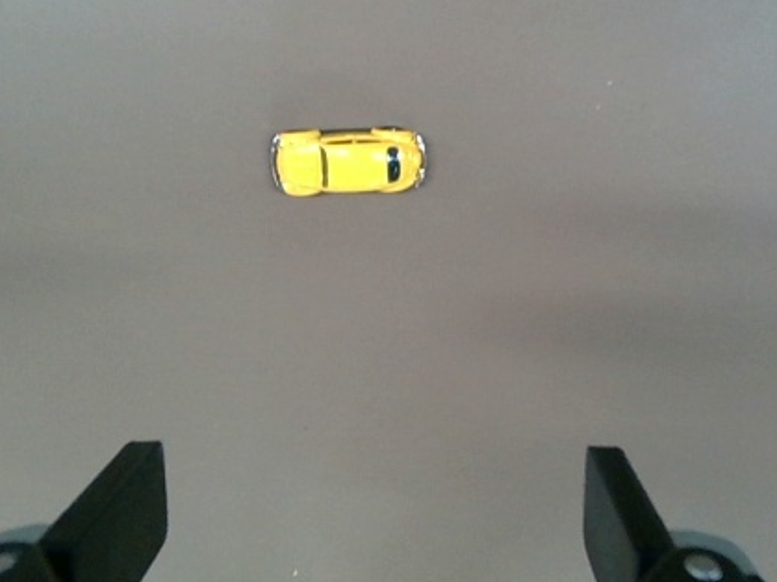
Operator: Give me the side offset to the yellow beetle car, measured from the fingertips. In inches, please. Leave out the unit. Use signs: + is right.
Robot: -0.8
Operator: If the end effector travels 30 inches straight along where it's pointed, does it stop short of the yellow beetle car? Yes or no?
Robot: No
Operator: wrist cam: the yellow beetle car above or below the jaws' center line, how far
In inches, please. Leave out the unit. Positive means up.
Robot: 1.9
